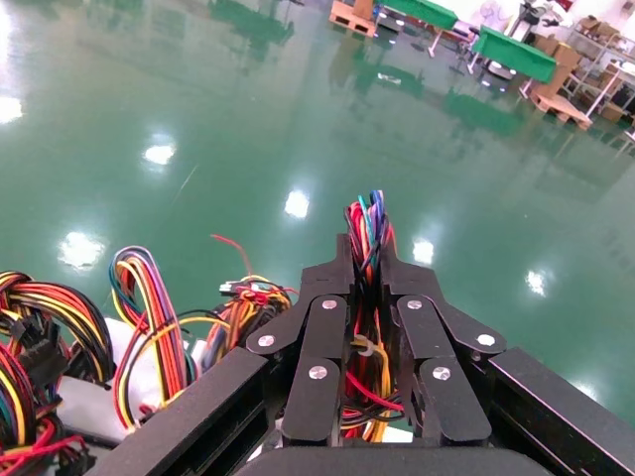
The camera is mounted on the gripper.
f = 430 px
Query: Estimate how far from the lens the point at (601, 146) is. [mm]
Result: Looks like 4784 millimeters.
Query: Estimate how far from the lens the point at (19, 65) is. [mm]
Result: Looks like 2254 millimeters.
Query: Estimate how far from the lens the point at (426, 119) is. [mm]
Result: Looks like 3553 millimeters.
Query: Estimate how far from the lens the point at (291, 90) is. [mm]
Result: Looks like 3097 millimeters.
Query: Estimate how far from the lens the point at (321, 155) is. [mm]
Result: Looks like 2577 millimeters.
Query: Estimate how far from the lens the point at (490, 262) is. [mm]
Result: Looks like 2359 millimeters.
